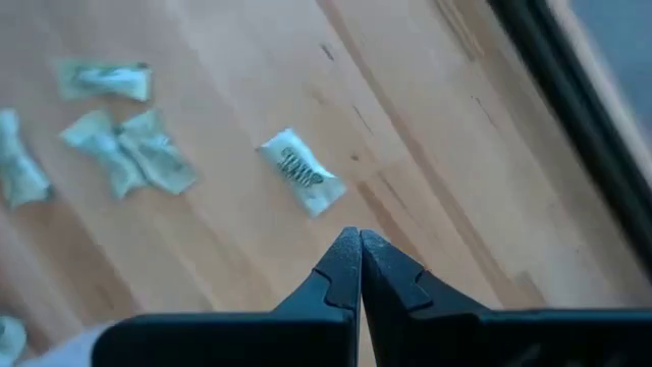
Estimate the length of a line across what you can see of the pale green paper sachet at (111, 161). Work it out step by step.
Real span ≈ 5.9 cm
Edge pixels: (79, 120), (132, 188)
Span in pixels = sqrt((132 - 79)^2 + (188 - 120)^2) = 86 px
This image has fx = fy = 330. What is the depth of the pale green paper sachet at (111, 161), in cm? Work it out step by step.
Distance from the camera = focal length * real span / span in pixels = 330 * 5.9 / 86 = 22.6 cm
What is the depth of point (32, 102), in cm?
22.8
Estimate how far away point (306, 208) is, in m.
0.233
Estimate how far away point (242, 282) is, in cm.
23.8
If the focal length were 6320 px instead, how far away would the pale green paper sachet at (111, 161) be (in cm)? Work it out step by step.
Distance from the camera = focal length * real span / span in pixels = 6320 * 5.9 / 86 = 433.6 cm
